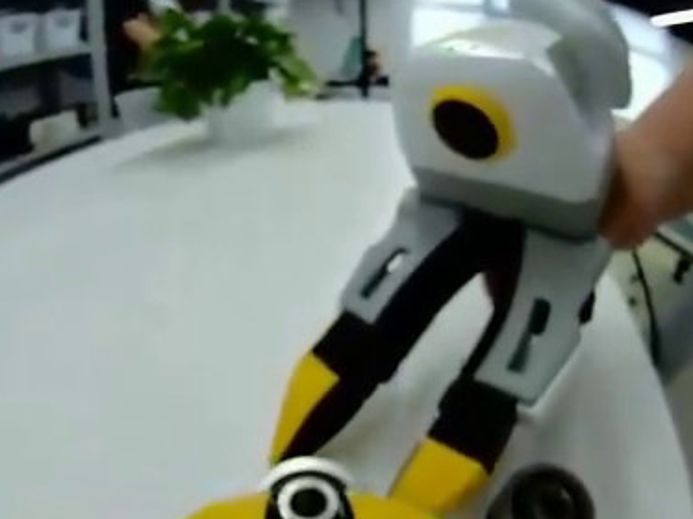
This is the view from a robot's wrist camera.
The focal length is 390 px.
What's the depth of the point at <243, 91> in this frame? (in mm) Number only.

684

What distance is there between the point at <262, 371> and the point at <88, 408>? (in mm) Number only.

96

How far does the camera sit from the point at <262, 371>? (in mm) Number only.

194

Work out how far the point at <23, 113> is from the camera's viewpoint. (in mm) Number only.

1744

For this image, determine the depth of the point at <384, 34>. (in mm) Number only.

4359

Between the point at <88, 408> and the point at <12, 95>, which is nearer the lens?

point at <88, 408>

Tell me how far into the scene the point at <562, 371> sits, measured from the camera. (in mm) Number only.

199

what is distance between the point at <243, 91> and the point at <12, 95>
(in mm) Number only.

2180

